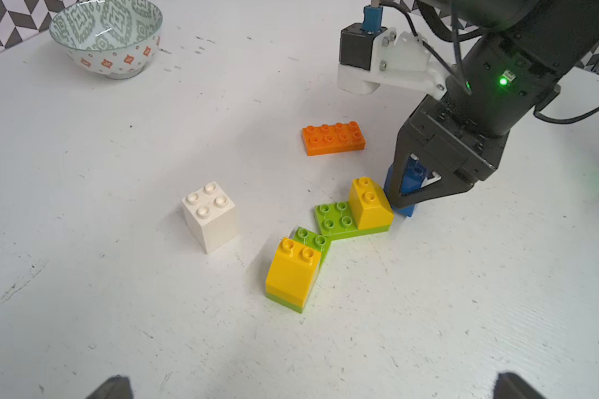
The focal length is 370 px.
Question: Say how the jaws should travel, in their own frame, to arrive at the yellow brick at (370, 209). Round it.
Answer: It's 3 in right, 3 in down and 8 in forward in the gripper's frame.

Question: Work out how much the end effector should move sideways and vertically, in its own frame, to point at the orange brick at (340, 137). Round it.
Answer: To center the orange brick at (340, 137) on the tool axis, the gripper moves 2 in right and 2 in down.

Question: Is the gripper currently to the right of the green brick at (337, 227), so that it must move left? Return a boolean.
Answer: false

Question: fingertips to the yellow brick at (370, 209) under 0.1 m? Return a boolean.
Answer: false

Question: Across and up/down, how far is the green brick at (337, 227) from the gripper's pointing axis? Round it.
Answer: Aligning the claw with the green brick at (337, 227) in the gripper's frame takes 2 in right and 4 in down.

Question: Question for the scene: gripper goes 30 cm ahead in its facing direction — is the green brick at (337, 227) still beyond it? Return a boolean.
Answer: false

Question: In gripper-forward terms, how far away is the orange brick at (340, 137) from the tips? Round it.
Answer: The orange brick at (340, 137): 11 in.

